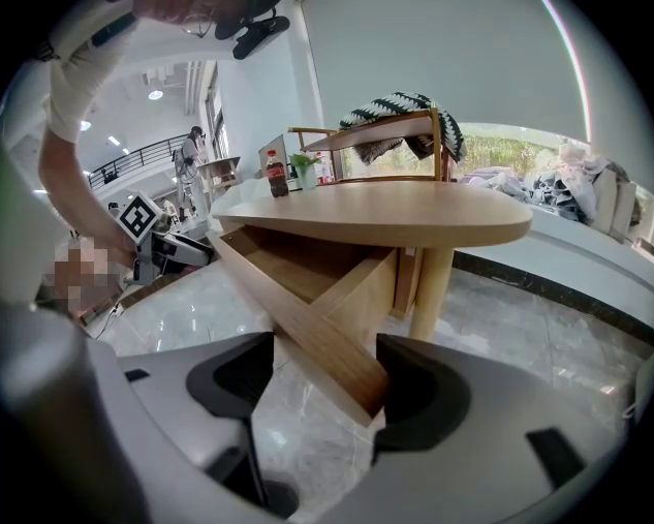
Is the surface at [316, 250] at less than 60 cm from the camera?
yes

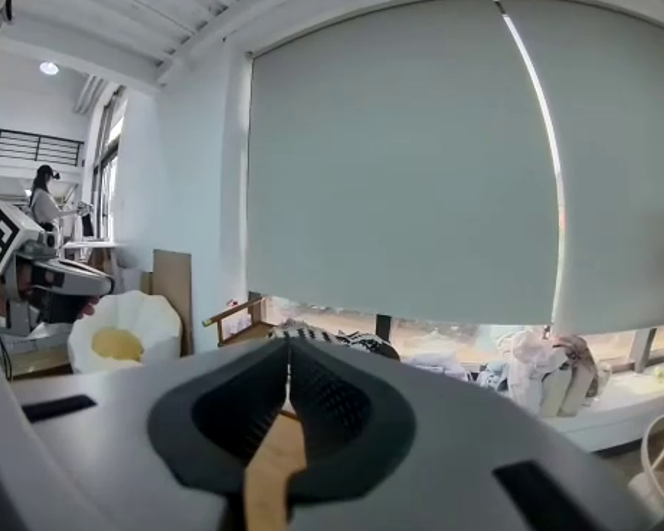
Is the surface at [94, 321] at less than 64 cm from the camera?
no

